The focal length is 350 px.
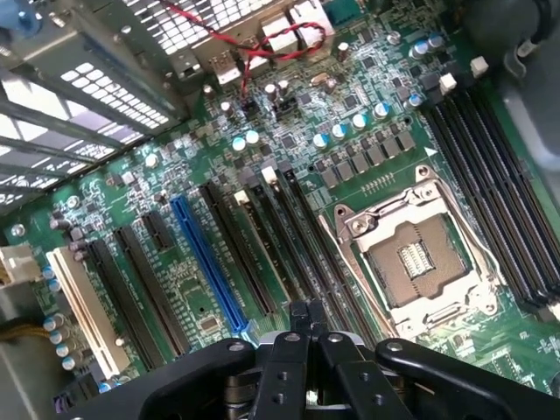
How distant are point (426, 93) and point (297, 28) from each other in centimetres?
8.8

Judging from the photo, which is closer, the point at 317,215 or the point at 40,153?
the point at 40,153

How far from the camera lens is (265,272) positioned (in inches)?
8.50

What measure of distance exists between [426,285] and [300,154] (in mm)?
111

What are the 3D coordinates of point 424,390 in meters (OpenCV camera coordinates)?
(0.040, 0.049, 0.095)

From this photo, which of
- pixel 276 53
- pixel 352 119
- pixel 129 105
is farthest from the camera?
pixel 352 119

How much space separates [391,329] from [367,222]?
67mm

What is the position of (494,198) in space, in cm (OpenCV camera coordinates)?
(13.0, -1.0, 20.6)

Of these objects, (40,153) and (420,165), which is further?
(420,165)

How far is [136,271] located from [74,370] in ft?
0.27

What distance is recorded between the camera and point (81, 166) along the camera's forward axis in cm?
21.1

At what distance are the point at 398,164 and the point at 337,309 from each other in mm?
97

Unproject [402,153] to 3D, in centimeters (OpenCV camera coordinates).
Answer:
(7.6, -3.7, 21.2)

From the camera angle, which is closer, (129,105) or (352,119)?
(129,105)

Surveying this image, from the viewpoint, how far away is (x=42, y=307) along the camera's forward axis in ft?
0.73

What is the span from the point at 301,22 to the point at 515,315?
21.4cm

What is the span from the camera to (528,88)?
0.19m

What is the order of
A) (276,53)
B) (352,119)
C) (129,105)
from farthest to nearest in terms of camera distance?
(352,119)
(276,53)
(129,105)

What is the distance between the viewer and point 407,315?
0.21 m

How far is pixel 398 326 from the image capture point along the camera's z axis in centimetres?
20.8

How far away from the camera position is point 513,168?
0.20 meters

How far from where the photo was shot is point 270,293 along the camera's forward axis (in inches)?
8.50

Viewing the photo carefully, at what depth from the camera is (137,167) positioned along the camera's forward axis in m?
0.22
